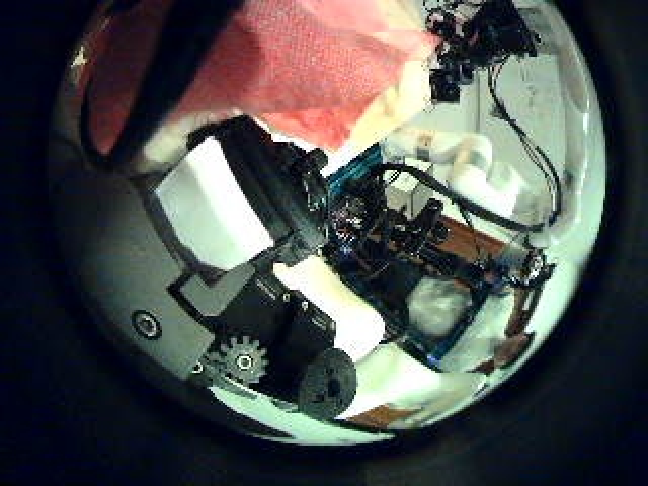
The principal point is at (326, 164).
Along the camera's viewing axis, the point at (399, 276) is 53.6 cm out.
Along the optical axis, the point at (420, 207) is offset behind the point at (341, 252) by 64.7 cm.
The point at (430, 205) is at a depth of 27.0 cm.
The image puts the point at (367, 171) at a depth of 49.6 cm.
Ranking the point at (383, 116) and the point at (430, 120) by depth, the farther comes out as the point at (430, 120).
